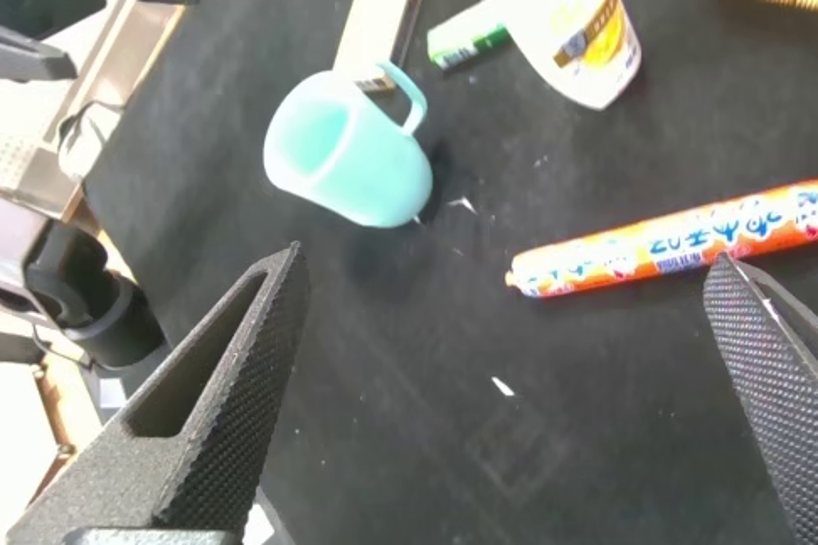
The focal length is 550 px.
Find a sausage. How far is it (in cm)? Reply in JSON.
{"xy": [682, 241], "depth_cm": 27.4}
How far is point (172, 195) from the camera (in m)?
0.601
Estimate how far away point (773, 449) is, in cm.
9.7
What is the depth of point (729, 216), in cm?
26.4
